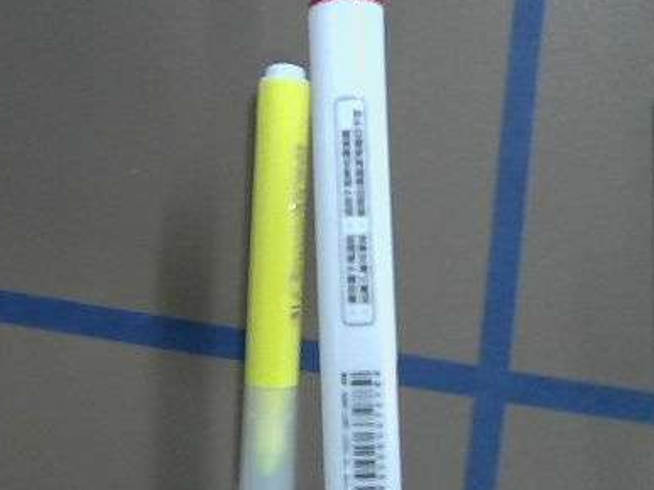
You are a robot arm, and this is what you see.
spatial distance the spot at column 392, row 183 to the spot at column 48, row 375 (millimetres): 123
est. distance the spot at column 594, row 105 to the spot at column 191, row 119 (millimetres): 128
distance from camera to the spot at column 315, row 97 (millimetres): 145
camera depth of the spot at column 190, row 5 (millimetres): 247
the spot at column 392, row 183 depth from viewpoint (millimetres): 247
